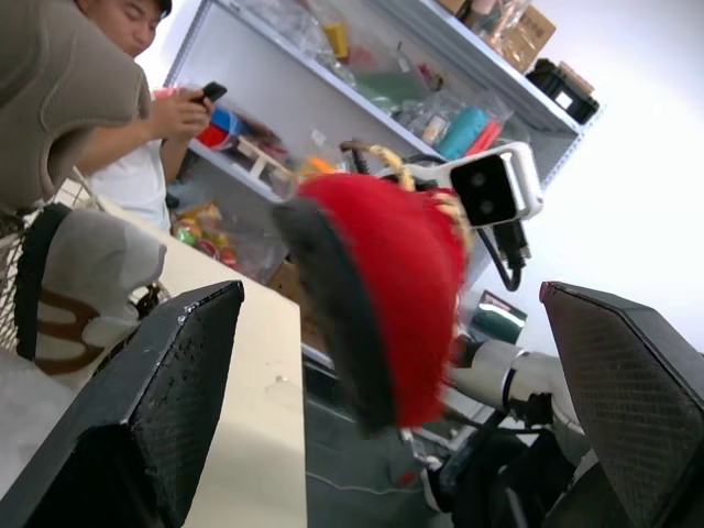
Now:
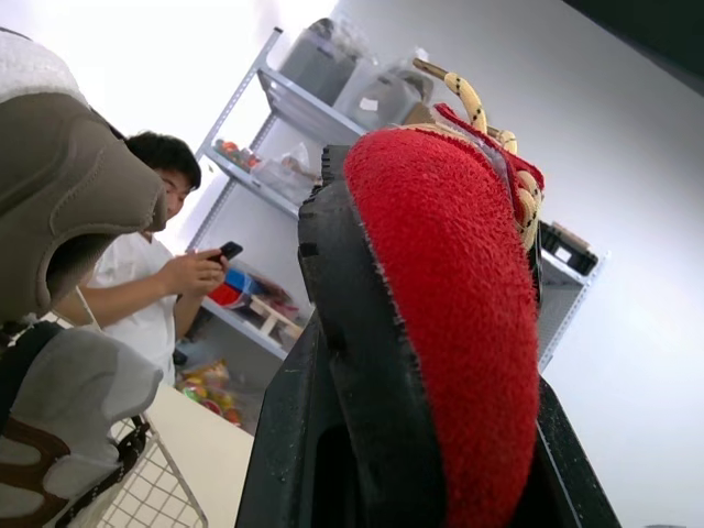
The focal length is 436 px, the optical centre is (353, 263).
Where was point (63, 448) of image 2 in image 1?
[93, 311]
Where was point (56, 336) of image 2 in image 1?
[66, 218]
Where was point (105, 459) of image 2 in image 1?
[128, 318]
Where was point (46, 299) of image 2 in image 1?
[50, 187]
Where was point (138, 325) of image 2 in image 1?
[126, 170]
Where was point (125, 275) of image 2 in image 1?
hidden
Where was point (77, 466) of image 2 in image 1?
[107, 325]
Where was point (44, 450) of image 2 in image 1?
[77, 313]
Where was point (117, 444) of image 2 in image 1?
[135, 305]
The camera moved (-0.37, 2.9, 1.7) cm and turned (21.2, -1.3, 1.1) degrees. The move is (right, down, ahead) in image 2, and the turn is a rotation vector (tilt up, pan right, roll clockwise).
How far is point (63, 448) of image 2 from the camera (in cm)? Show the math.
Same point in image 1: (93, 311)
Lens distortion: small
Without the rotation = (93, 311) rotated by (-21.2, 1.3, -1.1) degrees = (78, 494)
Parallax in y = 494 - 448 = 46 px
Pixels from centre = 494 - 263 = 231 px
Depth = (focal length × move down - pixels from centre × move ahead) / parallax = (436 × 2.9 - 231 × 1.7) / 46 = (1264.4 - 392.7) / 46 = 871.7 / 46 = 18.9 cm
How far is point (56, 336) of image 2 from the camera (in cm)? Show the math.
Same point in image 1: (66, 218)
Lens distortion: small
Without the rotation = (66, 218) rotated by (-21.2, 1.3, -1.1) degrees = (72, 387)
Parallax in y = 387 - 336 = 51 px
Pixels from centre = 387 - 263 = 124 px
Depth = (focal length × move down - pixels from centre × move ahead) / parallax = (436 × 2.9 - 124 × 1.7) / 51 = (1264.4 - 210.8) / 51 = 1053.6 / 51 = 20.7 cm
